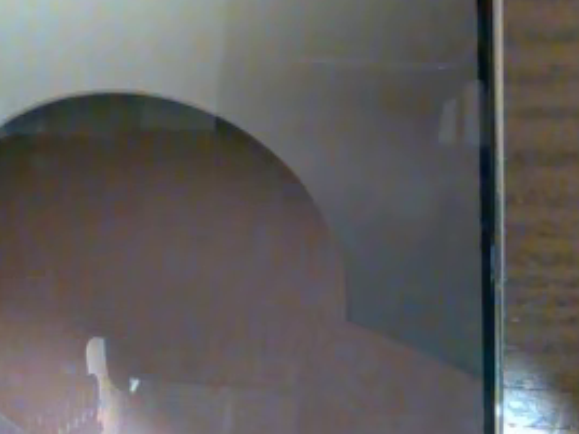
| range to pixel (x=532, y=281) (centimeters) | 8 |
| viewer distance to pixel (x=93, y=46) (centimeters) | 7 |
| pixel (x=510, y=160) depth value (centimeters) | 8 |
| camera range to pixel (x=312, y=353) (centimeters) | 9 |
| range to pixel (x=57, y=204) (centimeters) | 8 |
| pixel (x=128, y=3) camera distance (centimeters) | 7 |
